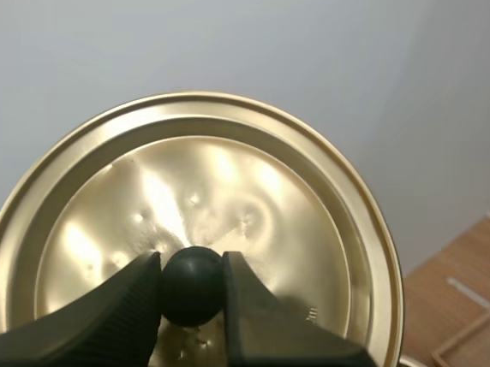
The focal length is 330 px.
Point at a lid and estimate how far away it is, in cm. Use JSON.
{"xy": [169, 173], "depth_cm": 15.3}
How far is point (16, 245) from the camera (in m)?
0.138
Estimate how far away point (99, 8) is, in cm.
35.2
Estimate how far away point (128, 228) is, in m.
0.147
